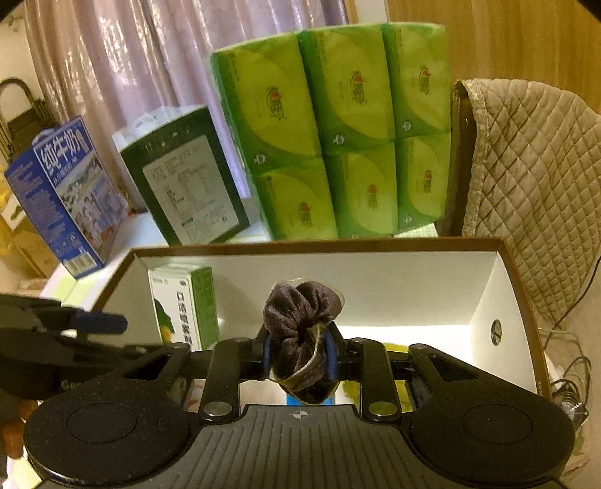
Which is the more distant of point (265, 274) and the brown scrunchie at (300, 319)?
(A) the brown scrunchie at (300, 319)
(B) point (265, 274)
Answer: (B) point (265, 274)
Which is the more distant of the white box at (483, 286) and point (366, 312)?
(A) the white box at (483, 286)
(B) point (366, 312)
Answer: (B) point (366, 312)
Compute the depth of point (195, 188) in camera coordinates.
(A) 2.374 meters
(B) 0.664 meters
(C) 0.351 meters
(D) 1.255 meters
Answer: (C) 0.351 meters
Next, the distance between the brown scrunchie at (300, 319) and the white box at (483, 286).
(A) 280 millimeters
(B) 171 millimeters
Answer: (B) 171 millimeters
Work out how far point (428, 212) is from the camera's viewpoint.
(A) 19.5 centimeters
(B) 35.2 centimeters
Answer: (B) 35.2 centimeters
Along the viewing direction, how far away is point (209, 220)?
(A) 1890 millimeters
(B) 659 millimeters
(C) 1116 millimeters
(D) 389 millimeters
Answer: (D) 389 millimeters
